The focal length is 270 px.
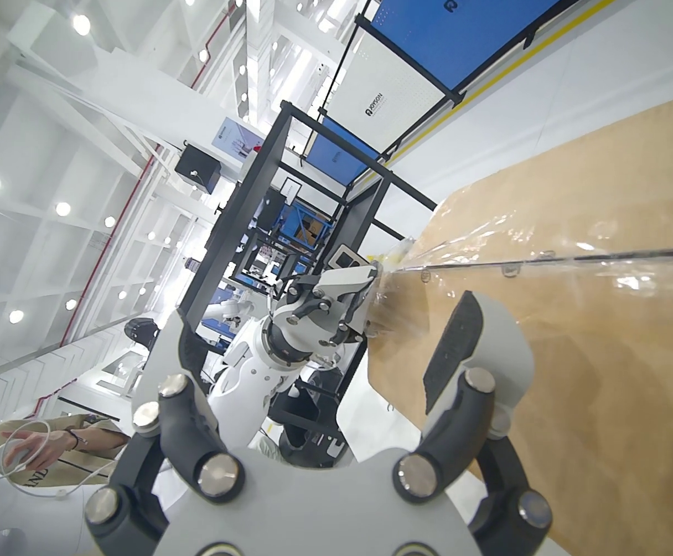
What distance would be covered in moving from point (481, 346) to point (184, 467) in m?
0.084

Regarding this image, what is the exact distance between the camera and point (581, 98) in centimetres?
120.1

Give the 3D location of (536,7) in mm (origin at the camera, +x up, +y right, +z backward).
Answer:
(1753, 1294, -1561)

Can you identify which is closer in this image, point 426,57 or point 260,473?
point 260,473

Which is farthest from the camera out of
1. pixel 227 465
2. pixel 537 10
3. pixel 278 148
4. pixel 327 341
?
pixel 537 10

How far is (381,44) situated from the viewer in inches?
81.42

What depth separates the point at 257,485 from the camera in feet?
0.202

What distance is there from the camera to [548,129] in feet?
4.297

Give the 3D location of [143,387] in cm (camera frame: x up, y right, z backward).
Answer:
(-3.4, -5.8, -7.8)

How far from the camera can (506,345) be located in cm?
7.6

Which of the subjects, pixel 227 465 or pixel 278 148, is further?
pixel 278 148

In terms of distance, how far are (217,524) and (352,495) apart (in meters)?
0.031

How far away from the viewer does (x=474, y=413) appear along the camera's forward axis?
0.218 feet

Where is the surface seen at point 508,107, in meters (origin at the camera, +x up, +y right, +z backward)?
(1.121, 1.138, -1.706)

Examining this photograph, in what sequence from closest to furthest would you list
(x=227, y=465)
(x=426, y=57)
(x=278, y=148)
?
(x=227, y=465) → (x=278, y=148) → (x=426, y=57)

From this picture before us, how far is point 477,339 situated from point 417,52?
2799 mm

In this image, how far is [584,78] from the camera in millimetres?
1234

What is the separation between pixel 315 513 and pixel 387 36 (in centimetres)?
279.6

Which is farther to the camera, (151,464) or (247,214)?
(247,214)

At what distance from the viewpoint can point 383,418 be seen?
488mm

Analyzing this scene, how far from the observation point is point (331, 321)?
0.305 metres

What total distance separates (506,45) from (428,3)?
0.651 meters

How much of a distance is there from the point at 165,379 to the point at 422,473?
77mm
